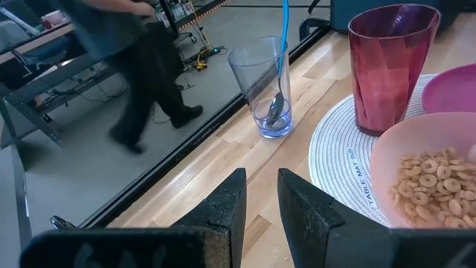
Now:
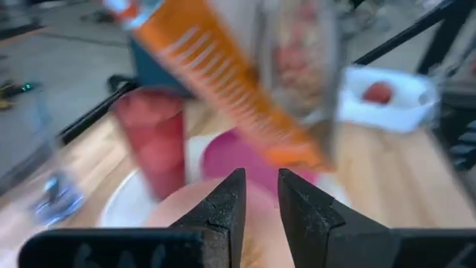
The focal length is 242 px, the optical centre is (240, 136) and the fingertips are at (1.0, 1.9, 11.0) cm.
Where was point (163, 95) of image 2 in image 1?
[397, 12]
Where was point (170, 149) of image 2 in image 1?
[400, 75]
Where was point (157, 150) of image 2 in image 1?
[381, 76]
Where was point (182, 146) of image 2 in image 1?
[412, 76]
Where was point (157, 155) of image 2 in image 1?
[380, 81]
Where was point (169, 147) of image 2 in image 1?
[398, 73]
